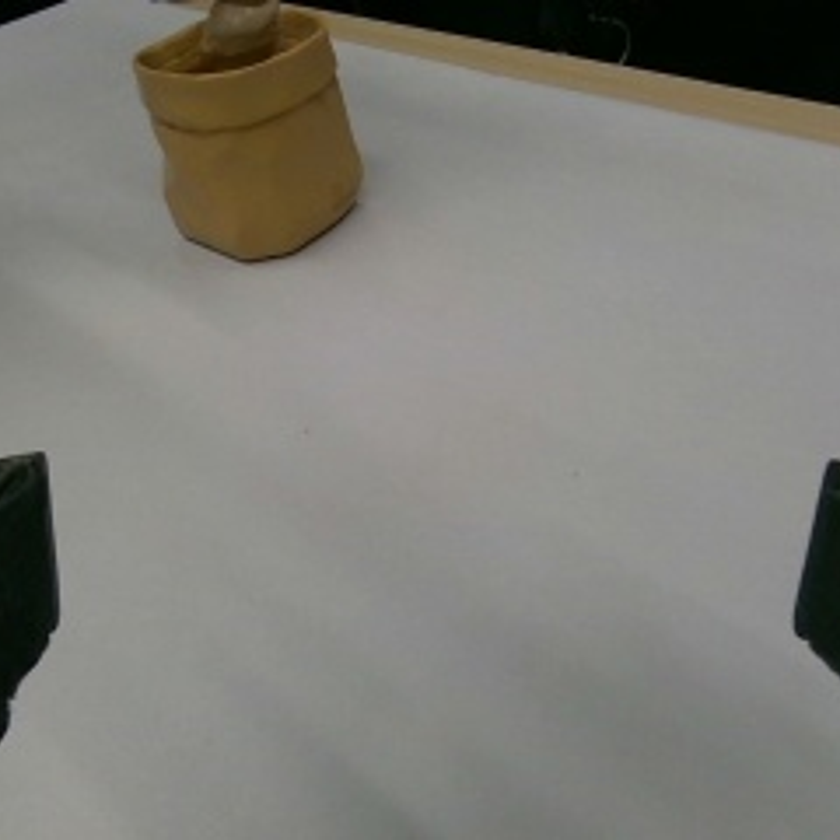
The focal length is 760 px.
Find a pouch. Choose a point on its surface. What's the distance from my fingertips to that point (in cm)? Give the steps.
Where the fingertips would meet: at (408, 464), depth ~ 11.2 cm
Pouch: at (250, 148), depth ~ 28.4 cm
Forward = object depth - fingertip depth = 28.4 - 11.2 = 17.2 cm
Right of the fingertips ~ -4.6 cm
Down from the fingertips ~ -10.8 cm
Distance = sqrt(forward**2 + right**2 + down**2) = sqrt(17.2**2 + (-4.6)**2 + (-10.8)**2) = 20.8 cm
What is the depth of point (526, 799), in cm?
15.8
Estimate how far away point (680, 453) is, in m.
0.219
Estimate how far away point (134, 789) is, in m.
0.169
